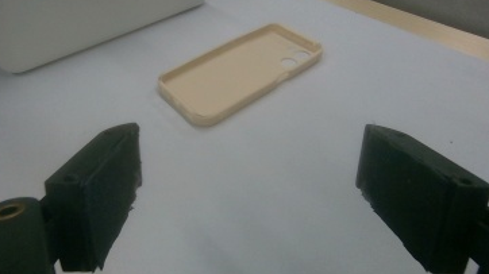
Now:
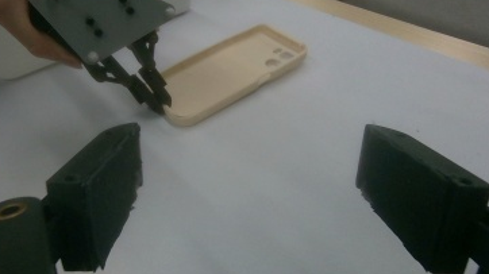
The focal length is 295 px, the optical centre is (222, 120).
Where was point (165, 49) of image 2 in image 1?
[177, 45]
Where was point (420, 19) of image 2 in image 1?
[439, 16]
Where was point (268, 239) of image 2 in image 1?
[282, 255]
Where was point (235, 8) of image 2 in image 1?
[250, 2]
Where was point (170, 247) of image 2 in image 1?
[178, 259]
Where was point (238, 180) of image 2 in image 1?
[251, 188]
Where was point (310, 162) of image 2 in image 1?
[328, 171]
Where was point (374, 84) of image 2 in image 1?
[398, 87]
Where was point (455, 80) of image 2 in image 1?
[488, 85]
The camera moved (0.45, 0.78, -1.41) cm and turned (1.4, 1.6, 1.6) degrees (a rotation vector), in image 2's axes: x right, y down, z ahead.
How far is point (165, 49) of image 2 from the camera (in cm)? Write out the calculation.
In image 1: (177, 45)
Lens distortion: small
Corrected for the turn = (177, 45) rotated by (-1.4, -1.6, -1.6) degrees = (167, 54)
Shift in y = 54 - 49 = 5 px, too small to triangulate
Depth by eye ≈ 35.8 cm
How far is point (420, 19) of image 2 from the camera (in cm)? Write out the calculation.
In image 1: (439, 16)
Lens distortion: small
Corrected for the turn = (439, 16) rotated by (-1.4, -1.6, -1.6) degrees = (422, 20)
Shift in x = 422 - 420 = 2 px, too small to triangulate
Depth by eye ≈ 180.8 cm
